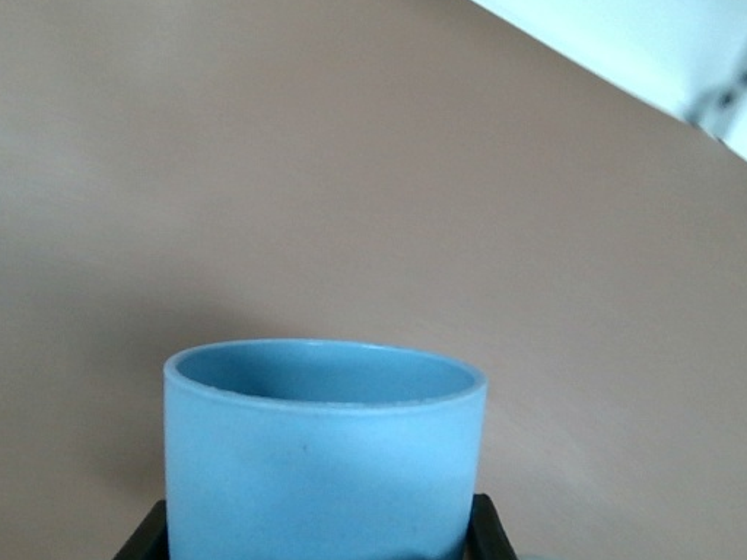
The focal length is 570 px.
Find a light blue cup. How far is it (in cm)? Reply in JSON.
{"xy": [323, 457], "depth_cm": 10.9}
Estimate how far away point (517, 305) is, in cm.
34.0
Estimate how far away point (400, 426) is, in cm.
11.2
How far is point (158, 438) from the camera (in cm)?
31.8
